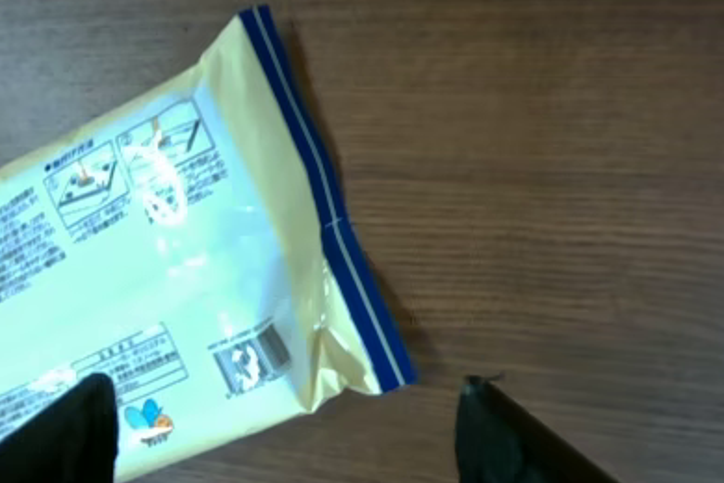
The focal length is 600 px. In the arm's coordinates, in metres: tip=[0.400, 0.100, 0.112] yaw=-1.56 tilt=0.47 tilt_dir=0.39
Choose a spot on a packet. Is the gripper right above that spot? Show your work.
Packet: pixel (145, 259)
Where the gripper would land: (347, 287)
Gap right in the image ~ -0.067 m
Gap up in the image ~ 0.009 m
Image right, in the arm's axes = (cos(yaw), sin(yaw)) = (cos(-1.56), sin(-1.56)) = (0.011, -1.000)
Image up, in the arm's axes = (-sin(yaw), cos(yaw)) = (1.000, 0.011)
Move = gap right * image right + gap up * image up = -0.067 * (0.011, -1.000) + 0.009 * (1.000, 0.011) = (0.008, 0.067) m
Target = tip + move = (0.400, 0.100) + (0.008, 0.067) = (0.408, 0.167) m
Distance to move = sqrt(0.008**2 + 0.067**2) = 0.067 m
Lined up (within 0.02 m)? 0.067 >= 0.02, so no
